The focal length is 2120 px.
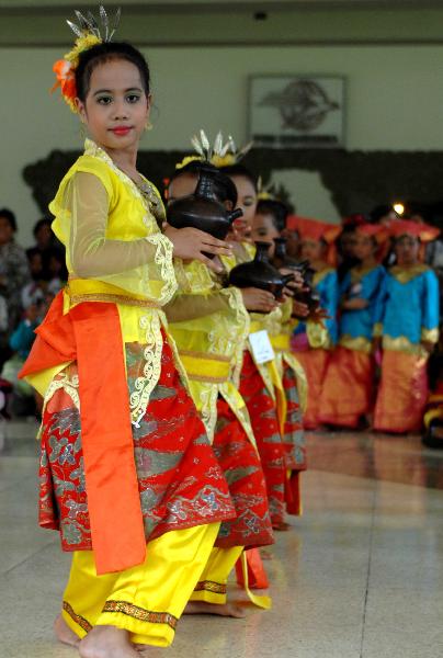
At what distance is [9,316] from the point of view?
48.6 ft

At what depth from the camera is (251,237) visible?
6.99 metres

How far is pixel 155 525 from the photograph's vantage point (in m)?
4.07

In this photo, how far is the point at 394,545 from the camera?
664cm

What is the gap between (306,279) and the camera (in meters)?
7.48

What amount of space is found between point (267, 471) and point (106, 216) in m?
2.42

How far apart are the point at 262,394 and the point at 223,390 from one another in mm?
1044

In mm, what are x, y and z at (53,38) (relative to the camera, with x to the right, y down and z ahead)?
(-1419, -2445, 17850)

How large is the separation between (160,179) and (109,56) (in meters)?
13.6

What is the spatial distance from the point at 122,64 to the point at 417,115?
13230mm

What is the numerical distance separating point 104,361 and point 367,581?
1.83 metres

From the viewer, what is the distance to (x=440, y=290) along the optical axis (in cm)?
1405

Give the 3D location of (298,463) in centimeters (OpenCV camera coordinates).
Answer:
(26, 45, 714)

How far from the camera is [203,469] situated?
4.20 meters

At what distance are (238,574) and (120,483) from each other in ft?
5.18

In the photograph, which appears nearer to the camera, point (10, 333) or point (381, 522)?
point (381, 522)

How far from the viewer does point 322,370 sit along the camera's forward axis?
13860 mm

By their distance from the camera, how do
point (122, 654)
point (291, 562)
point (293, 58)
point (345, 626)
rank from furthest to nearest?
point (293, 58)
point (291, 562)
point (345, 626)
point (122, 654)

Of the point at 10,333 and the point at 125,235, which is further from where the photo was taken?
the point at 10,333

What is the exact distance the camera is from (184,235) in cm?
415

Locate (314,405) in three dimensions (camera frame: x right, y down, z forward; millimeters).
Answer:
(599, 493, 13690)

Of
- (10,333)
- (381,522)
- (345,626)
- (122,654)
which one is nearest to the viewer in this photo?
(122,654)

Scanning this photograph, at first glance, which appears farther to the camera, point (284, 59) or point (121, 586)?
point (284, 59)
